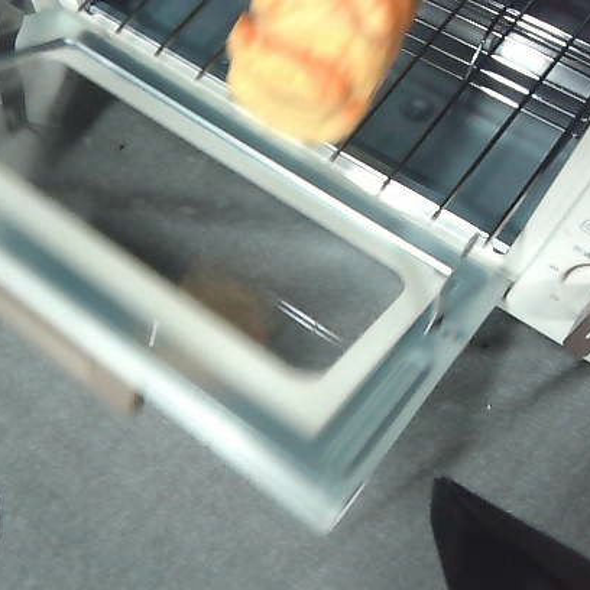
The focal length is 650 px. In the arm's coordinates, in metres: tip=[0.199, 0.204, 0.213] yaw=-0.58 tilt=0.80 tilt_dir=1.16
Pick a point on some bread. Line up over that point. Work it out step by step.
Bread: pixel (317, 61)
Going straight down, the gripper lands at: (280, 578)
Gap right in the image ≈ 0.027 m
Gap up in the image ≈ 0.173 m
Image right, in the arm's axes = (cos(yaw), sin(yaw)) = (cos(-0.58), sin(-0.58)) = (0.836, -0.548)
Image up, in the arm's axes = (-sin(yaw), cos(yaw)) = (0.548, 0.836)
Move = gap right × image right + gap up × image up = 0.027 × (0.836, -0.548) + 0.173 × (0.548, 0.836) = (0.117, 0.130) m
New position = tip + move = (0.199, 0.204) + (0.117, 0.130) = (0.316, 0.334) m
Distance to move = √(0.117² + 0.130²) = 0.175 m
Already lined up (within 0.02 m)? 0.175 ≥ 0.02, so no
